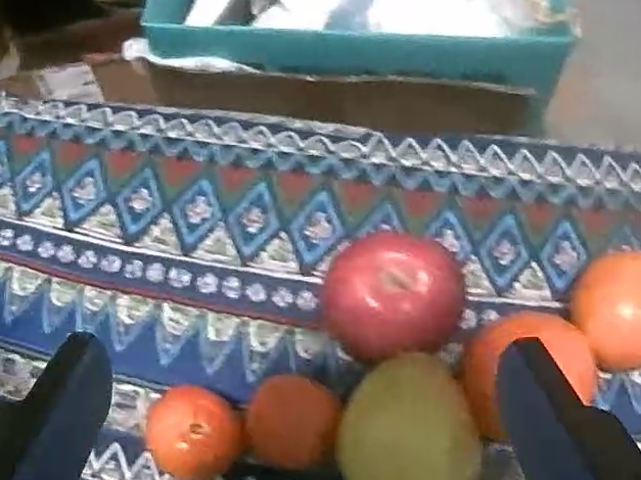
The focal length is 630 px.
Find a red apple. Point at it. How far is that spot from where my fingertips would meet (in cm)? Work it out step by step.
Where the fingertips would meet: pixel (306, 358), depth: about 12.9 cm
Red apple: pixel (393, 296), depth: about 28.3 cm
Forward = object depth - fingertip depth = 28.3 - 12.9 = 15.4 cm
Right of the fingertips: about 4.1 cm
Down from the fingertips: about 1.5 cm
Total distance = sqrt(forward^2 + right^2 + down^2) = sqrt(15.4^2 + 4.1^2 + 1.5^2) = 16.0 cm
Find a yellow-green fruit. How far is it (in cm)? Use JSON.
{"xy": [410, 448], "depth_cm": 23.8}
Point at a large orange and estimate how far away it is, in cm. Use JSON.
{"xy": [626, 296], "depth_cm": 27.6}
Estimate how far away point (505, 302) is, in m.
0.332
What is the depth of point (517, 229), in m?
0.347
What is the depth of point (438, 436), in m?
0.238
